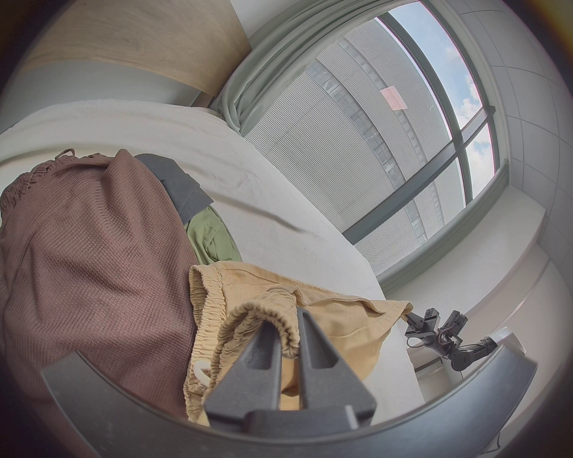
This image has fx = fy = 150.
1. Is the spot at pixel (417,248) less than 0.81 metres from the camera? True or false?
False.
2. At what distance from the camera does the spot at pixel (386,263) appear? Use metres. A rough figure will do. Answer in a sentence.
The z-distance from the camera to the spot at pixel (386,263) is 1.60 metres.
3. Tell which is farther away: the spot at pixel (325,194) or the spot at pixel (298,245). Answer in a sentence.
Of the spot at pixel (325,194) and the spot at pixel (298,245), the one with the larger depth is the spot at pixel (325,194).
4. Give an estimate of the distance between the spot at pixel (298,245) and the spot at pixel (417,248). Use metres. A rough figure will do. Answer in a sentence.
The distance of the spot at pixel (298,245) from the spot at pixel (417,248) is about 1.83 metres.
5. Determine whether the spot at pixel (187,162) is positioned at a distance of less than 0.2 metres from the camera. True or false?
False.
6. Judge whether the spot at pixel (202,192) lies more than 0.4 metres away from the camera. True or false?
False.
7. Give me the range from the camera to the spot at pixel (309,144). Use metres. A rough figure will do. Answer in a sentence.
In this image, the depth of the spot at pixel (309,144) is roughly 1.05 metres.
